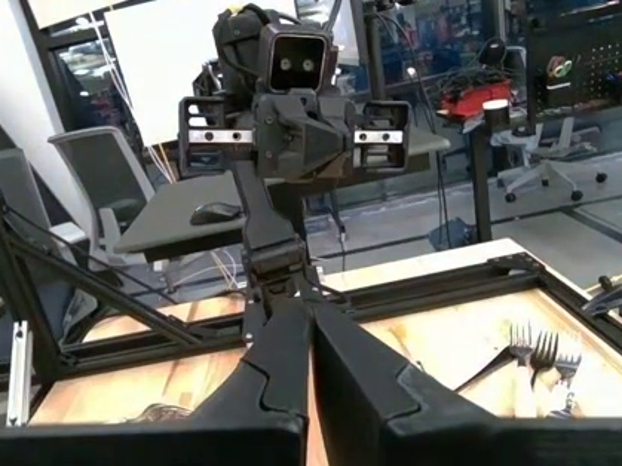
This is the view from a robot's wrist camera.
Q1. I'd like the distance from the camera to the spot at pixel (414, 322). Give it in cm.
A1. 68 centimetres

Q2. What's the depth of the spot at pixel (477, 106) in this frame? Give it in cm.
A2. 257 centimetres

Q3. Say which is nearer to the lens: the spot at pixel (383, 141) or the spot at pixel (616, 155).
A3. the spot at pixel (383, 141)

